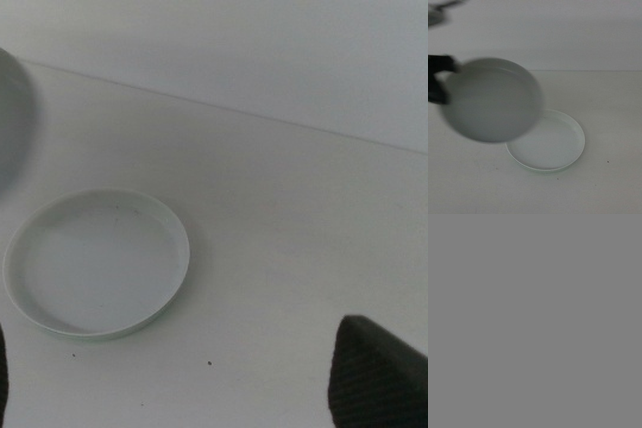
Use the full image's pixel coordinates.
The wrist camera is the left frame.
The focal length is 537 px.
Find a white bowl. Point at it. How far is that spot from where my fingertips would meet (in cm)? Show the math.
Where the fingertips would meet: pixel (170, 356), depth ≈ 11.9 cm
White bowl: pixel (99, 262), depth ≈ 55.3 cm
Ahead = object depth - fingertip depth = 55.3 - 11.9 = 43.4 cm
Right of the fingertips ≈ -4.9 cm
Down from the fingertips ≈ 1.9 cm
Distance = √(ahead² + right² + down²) = √(43.4² + (-4.9)² + 1.9²) = 43.7 cm
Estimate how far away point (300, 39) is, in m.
0.60
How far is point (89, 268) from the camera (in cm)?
54.9
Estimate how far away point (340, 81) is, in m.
0.62
